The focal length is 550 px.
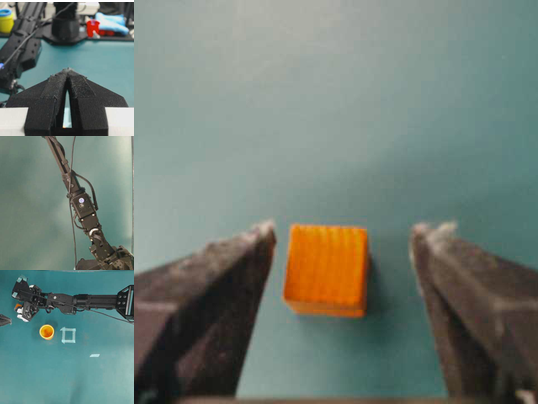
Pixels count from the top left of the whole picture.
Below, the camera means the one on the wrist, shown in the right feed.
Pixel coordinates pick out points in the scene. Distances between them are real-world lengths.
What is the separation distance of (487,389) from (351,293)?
0.132 feet

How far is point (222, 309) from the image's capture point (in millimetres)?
113

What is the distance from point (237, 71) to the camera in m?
0.199

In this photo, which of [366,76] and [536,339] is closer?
[536,339]

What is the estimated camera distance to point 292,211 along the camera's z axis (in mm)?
178

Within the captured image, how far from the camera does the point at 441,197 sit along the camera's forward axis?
0.582 feet

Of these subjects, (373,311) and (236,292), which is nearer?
(236,292)

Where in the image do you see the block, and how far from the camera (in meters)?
[327,267], 0.140 meters

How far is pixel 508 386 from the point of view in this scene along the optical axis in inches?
3.21

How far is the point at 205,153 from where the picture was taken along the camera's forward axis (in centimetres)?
18.7

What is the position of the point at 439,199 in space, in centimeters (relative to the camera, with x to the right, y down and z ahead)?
(3.3, -0.1, 17.7)

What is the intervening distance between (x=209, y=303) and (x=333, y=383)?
0.220ft

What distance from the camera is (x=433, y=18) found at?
0.661ft

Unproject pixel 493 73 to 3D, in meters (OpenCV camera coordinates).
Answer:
(0.056, -0.046, 0.193)

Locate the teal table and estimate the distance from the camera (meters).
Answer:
[354, 101], 0.192 meters

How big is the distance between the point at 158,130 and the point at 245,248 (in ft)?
0.270

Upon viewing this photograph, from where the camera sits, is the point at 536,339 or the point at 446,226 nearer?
the point at 536,339

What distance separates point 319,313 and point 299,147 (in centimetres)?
5.7

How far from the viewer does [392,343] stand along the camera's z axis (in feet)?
0.532
